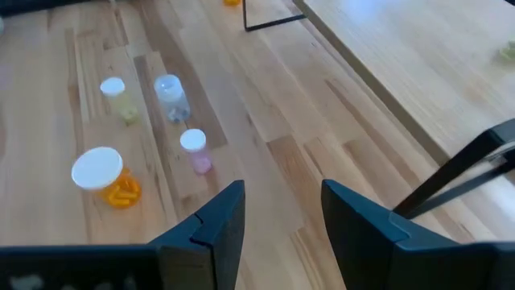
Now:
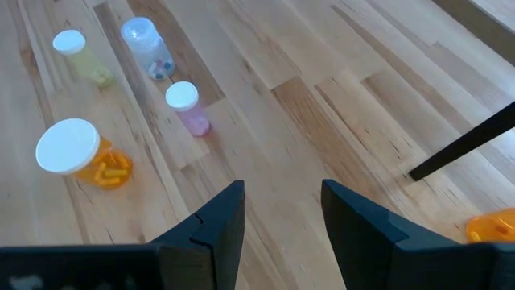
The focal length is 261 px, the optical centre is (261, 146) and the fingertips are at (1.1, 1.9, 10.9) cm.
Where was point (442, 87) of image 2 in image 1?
[407, 156]
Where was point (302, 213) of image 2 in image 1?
[278, 251]
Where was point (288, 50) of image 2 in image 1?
[285, 111]
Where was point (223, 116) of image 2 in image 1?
[223, 159]
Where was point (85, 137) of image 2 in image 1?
[113, 163]
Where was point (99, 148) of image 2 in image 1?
[120, 173]
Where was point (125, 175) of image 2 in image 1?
[134, 198]
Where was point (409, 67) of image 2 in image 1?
[383, 137]
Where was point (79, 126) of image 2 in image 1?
[109, 153]
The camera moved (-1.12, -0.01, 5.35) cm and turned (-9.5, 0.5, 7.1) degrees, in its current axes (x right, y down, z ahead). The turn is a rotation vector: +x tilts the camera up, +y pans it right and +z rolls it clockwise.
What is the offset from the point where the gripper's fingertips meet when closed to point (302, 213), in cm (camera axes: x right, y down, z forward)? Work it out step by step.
In image 1: (278, 251)
Lens distortion: small, but the shift is too small to rely on once the turn is undone
Estimated depth ≈ 23.5 cm
Right of the camera = (x − centre x) × depth ÷ focal length = (302 − 261) × 23.5 ÷ 261 = 3.7 cm
Down from the camera = (y − centre y) × depth ÷ focal length = (213 − 146) × 23.5 ÷ 261 = 6.0 cm
From the fingertips = (right, down, depth) − fingertips = (3.7, 6.0, 23.5) − (1.1, 1.9, 10.9) = (2.6, 4.1, 12.6) cm
Between the fingers? no
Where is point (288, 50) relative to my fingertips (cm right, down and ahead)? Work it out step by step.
In image 1: (285, 111)
Lens distortion: small, but the shift is too small to rely on once the turn is undone
Estimated depth ≈ 31.0 cm
Right of the camera = (x − centre x) × depth ÷ focal length = (288 − 261) × 31.0 ÷ 261 = 3.2 cm
Down from the camera = (y − centre y) × depth ÷ focal length = (50 − 146) × 31.0 ÷ 261 = -11.4 cm
From the fingertips = (right, down, depth) − fingertips = (3.2, -11.4, 31.0) − (1.1, 1.9, 10.9) = (2.1, -13.3, 20.1) cm
Between the fingers? no
